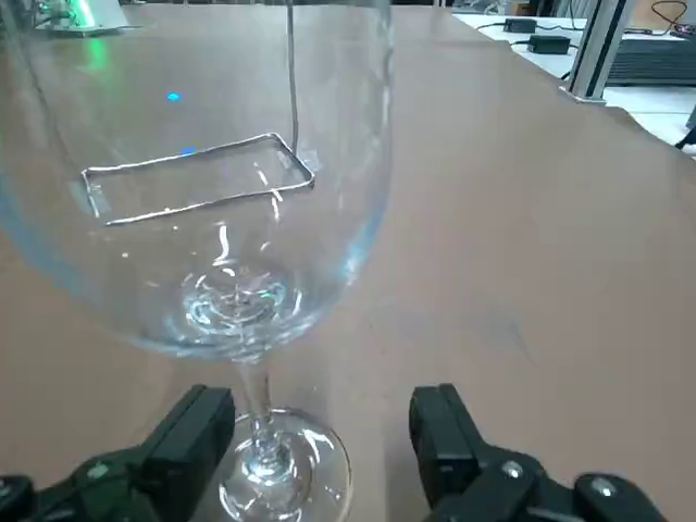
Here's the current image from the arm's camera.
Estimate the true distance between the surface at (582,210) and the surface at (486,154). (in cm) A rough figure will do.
Approximately 13 centimeters.

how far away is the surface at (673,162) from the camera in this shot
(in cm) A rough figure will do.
Approximately 46 centimeters.

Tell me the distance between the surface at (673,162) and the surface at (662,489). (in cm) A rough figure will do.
Approximately 42 centimeters.

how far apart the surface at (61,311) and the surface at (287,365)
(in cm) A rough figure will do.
Approximately 15 centimeters.

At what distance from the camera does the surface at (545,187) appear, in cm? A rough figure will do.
Approximately 40 centimeters.

